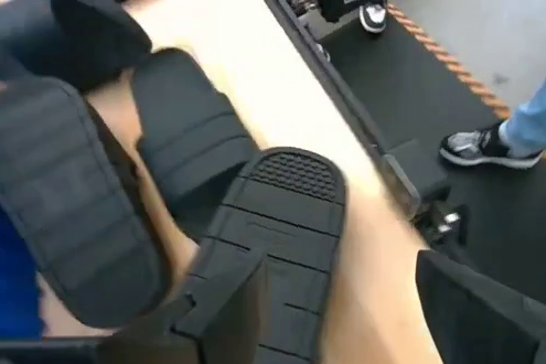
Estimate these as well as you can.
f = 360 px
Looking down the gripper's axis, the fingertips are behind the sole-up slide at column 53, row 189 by 17.3 centimeters.
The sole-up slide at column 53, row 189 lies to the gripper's left.
